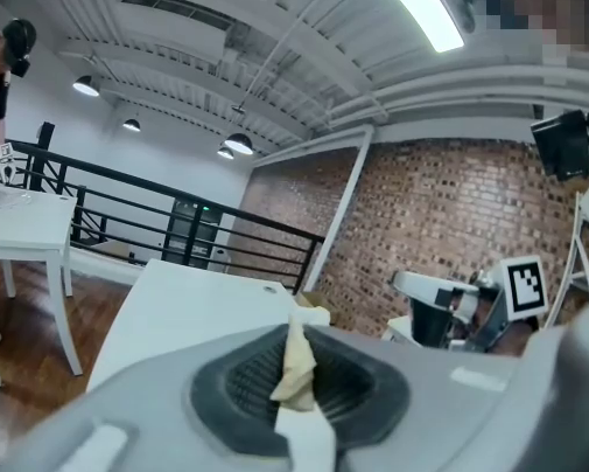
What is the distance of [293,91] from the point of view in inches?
87.60

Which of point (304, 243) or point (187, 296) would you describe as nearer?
point (187, 296)

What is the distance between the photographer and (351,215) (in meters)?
2.01

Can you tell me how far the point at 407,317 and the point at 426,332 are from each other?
109.5 cm

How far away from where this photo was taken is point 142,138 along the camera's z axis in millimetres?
3623

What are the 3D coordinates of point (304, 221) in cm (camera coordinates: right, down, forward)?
(16.5, -22.8, 272.5)

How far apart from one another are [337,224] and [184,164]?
16.016ft

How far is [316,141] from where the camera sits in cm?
276.8

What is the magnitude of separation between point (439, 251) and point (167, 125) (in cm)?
640.3

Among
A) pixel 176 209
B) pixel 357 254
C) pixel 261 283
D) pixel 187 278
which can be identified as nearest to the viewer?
pixel 187 278

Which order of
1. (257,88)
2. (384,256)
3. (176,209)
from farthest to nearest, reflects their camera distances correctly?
(176,209) → (257,88) → (384,256)

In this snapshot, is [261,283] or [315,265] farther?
[315,265]

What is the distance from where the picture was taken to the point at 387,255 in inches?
61.00

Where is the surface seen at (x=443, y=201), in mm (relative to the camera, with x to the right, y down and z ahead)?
(1250, -288, 1219)

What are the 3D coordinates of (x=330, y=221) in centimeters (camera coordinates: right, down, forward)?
(47.5, -19.2, 228.4)

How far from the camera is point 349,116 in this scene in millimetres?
1898

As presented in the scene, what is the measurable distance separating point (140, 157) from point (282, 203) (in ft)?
14.57

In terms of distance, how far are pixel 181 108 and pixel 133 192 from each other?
252.5cm

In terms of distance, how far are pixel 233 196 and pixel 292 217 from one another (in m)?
3.18

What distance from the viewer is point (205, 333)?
36.6 centimetres

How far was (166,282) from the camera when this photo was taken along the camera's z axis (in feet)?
1.56

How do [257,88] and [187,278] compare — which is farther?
[257,88]

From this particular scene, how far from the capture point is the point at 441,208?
1.23 meters
